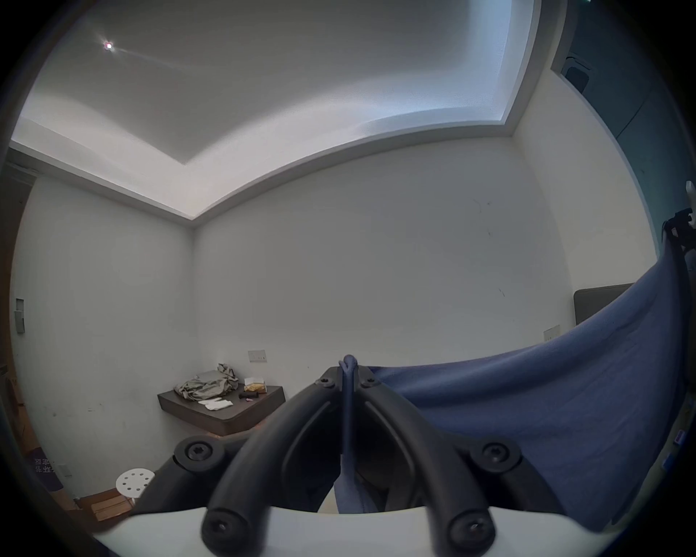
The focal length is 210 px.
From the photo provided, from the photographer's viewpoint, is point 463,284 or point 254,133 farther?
point 254,133

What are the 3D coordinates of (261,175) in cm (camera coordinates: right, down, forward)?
(-71.9, -86.3, 147.5)

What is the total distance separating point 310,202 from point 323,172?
27.9 centimetres

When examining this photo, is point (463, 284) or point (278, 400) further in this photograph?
point (278, 400)

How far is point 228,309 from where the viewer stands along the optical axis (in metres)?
1.56

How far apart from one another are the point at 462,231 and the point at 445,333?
658 millimetres

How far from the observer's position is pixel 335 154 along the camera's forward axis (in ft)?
4.41

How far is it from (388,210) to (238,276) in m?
1.29

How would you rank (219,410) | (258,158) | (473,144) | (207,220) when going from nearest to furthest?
(219,410) → (473,144) → (258,158) → (207,220)

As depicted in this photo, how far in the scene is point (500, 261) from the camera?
1.10 metres

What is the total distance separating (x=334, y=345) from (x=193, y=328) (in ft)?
4.77

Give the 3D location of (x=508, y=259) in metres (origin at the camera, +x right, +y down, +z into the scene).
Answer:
(1.048, -0.128, 1.086)

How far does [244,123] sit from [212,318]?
168.7 centimetres

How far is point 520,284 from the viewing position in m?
1.04

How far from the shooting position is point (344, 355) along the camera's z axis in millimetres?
1288

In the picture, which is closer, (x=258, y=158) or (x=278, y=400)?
(x=278, y=400)

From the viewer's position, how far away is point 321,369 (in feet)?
4.32

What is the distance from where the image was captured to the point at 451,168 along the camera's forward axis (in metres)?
1.24

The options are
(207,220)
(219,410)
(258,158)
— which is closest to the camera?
(219,410)

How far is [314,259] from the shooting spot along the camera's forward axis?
4.626 ft

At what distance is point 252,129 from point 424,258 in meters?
1.64

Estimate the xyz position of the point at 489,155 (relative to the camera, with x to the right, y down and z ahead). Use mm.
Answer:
(1105, -970, 1170)

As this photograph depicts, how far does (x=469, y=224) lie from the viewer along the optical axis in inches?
46.26
